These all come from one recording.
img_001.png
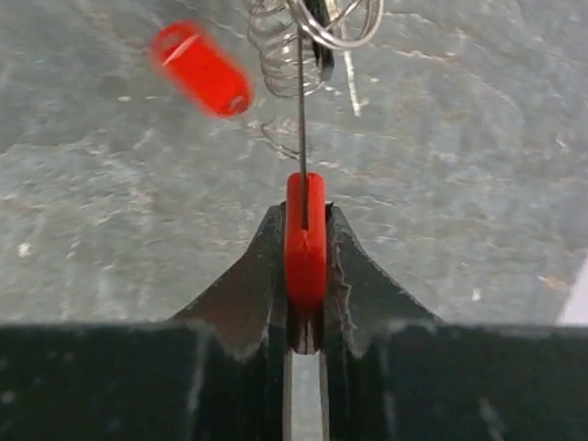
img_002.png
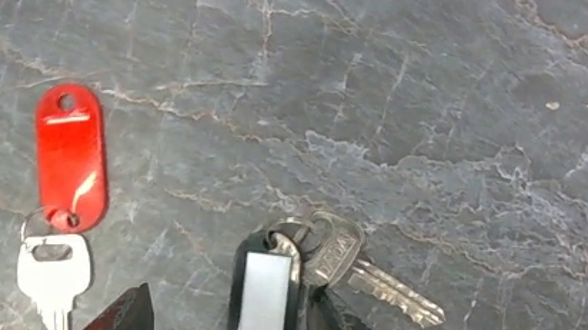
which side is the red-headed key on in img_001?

left

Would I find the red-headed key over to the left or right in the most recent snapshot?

left

